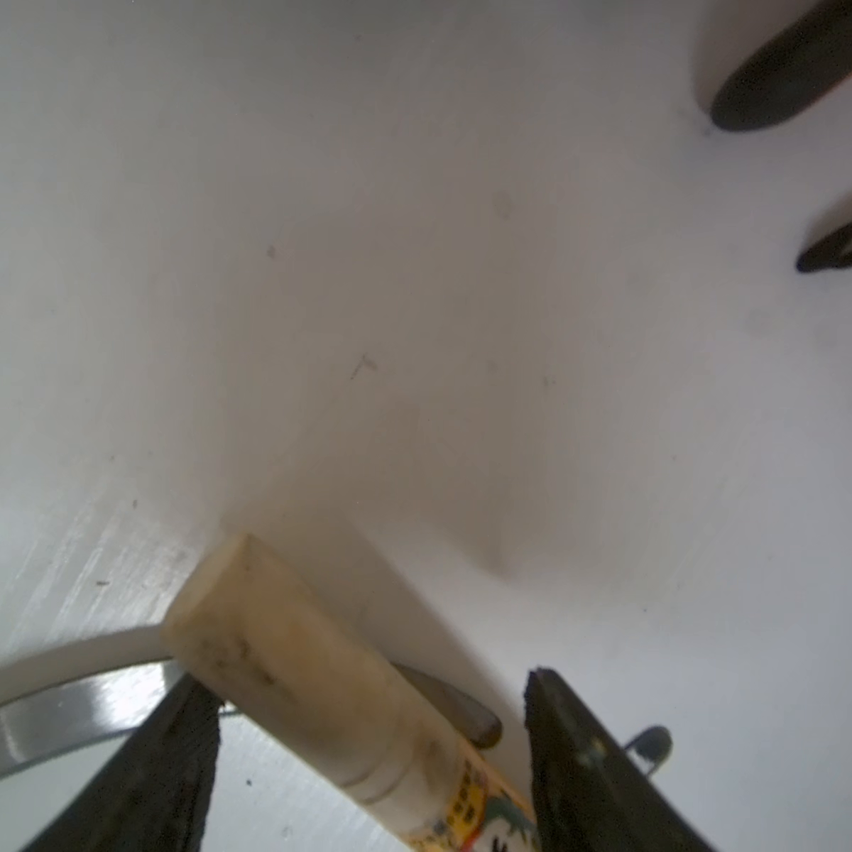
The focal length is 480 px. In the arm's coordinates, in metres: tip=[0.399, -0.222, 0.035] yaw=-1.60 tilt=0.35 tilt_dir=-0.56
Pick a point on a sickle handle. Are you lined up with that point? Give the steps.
Sickle handle: pixel (275, 635)
Where the gripper would land: (373, 693)
Gap right in the picture ≈ -0.019 m
Gap up in the picture ≈ 0.020 m
Picture right, in the arm's axes = (cos(yaw), sin(yaw)) = (cos(-1.60), sin(-1.60)) = (-0.029, -1.000)
Picture up, in the arm's axes = (-sin(yaw), cos(yaw)) = (1.000, -0.029)
Move = gap right × picture right + gap up × picture up = -0.019 × (-0.029, -1.000) + 0.020 × (1.000, -0.029) = (0.021, 0.018) m
Target = tip + move = (0.399, -0.222) + (0.021, 0.018) = (0.420, -0.204) m
Distance to move = √(0.021² + 0.018²) = 0.028 m
Lined up (within 0.02 m)? 0.028 ≥ 0.02, so no
